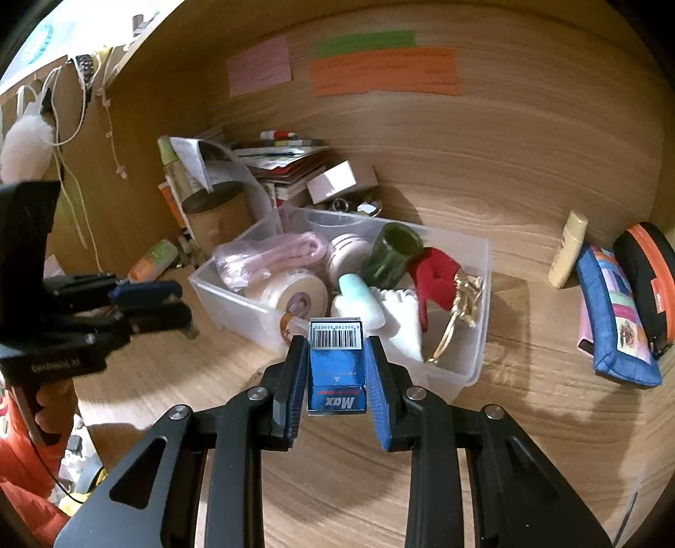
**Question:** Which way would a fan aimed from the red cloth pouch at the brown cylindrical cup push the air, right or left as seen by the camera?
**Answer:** Left

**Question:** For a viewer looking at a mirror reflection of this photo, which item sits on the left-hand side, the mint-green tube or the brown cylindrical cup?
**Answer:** The mint-green tube

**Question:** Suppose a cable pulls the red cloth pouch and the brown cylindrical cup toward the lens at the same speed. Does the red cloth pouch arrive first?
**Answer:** Yes

